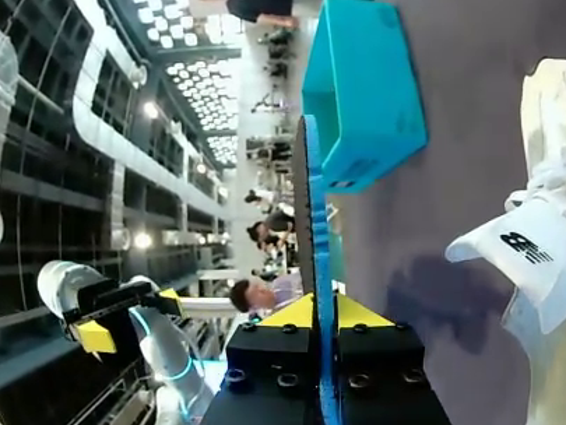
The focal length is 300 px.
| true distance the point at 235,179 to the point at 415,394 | 720.1 cm |
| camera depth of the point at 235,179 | 711.2 cm |
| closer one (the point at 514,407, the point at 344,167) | the point at 514,407 |
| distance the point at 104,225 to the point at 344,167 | 622.5 cm |
